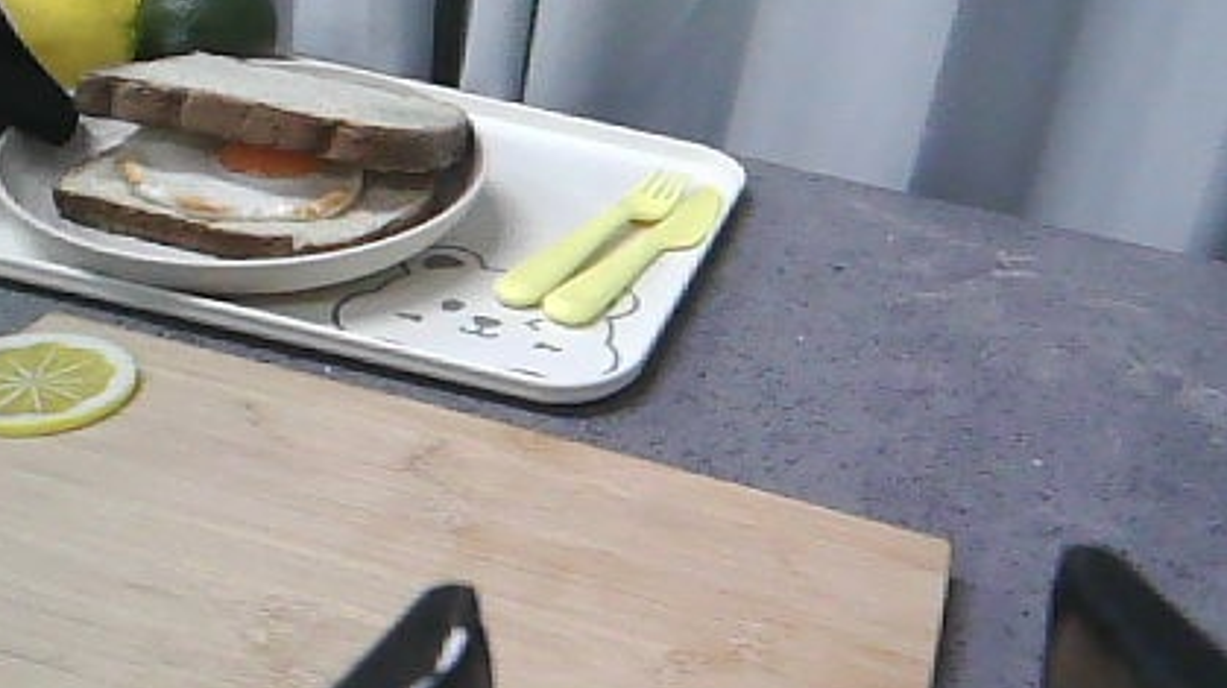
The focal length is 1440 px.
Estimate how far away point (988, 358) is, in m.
0.631
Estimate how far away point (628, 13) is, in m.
0.799
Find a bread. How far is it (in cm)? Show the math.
Location: (335, 115)
Edges: (103, 70), (468, 142)
Apparent size = √((468 − 103)² + (142 − 70)²) = 372 px
Real size ≈ 15.2 cm
Distance = focal length × real size ÷ apparent size = 1440 × 15.2 ÷ 372 = 58.8 cm
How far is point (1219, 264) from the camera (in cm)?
76.7
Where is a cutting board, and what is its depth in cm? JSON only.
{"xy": [74, 622], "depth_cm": 38.0}
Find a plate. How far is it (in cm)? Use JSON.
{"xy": [21, 168], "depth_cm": 60.0}
